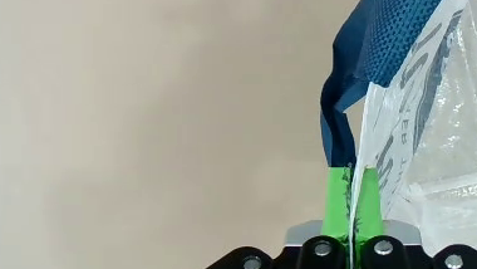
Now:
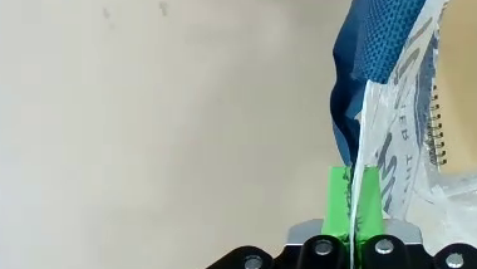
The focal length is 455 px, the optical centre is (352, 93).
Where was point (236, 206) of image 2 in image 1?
[211, 181]
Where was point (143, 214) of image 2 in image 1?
[117, 184]
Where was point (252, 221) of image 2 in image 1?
[227, 197]
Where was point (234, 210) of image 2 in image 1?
[208, 185]
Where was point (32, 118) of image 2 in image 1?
[10, 82]
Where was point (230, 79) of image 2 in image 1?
[213, 53]
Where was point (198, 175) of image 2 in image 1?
[175, 147]
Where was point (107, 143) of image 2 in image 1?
[85, 111]
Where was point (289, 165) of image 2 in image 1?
[266, 142]
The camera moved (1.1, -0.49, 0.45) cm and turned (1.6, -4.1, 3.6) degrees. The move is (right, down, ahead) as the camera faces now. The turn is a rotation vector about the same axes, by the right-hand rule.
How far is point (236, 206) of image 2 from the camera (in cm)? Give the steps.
Match in image 1: (211, 181)
Lens distortion: too large to triangulate
Depth ≈ 38.8 cm
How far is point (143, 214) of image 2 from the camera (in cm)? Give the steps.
Match in image 1: (117, 184)
Lens distortion: too large to triangulate
Depth ≈ 37.9 cm
